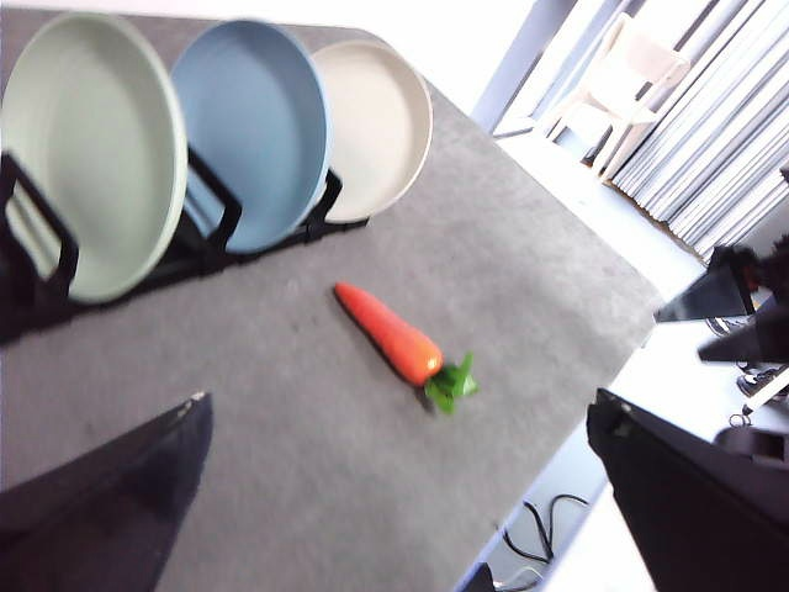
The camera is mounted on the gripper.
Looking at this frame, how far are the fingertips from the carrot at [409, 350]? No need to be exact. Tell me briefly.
Distance is 409 millimeters.

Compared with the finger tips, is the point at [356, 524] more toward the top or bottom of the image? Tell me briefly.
The point at [356, 524] is closer to the bottom edge than the finger tips.

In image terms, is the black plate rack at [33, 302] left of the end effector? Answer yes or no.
yes

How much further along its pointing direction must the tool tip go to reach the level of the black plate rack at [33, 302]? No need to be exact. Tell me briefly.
It's 268 millimeters.

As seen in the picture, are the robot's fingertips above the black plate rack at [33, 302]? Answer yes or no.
No.

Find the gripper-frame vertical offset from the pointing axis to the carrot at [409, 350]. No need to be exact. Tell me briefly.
The gripper should go 166 millimeters down.

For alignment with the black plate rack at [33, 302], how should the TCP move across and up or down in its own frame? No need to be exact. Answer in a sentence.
It's 269 millimeters to the left and 76 millimeters down in the gripper's frame.

